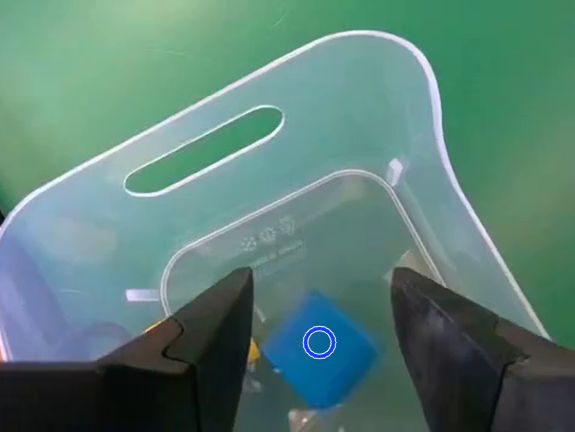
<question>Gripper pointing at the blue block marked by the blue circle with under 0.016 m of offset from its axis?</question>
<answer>No.</answer>
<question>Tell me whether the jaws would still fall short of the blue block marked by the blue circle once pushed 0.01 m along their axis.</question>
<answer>Yes.</answer>
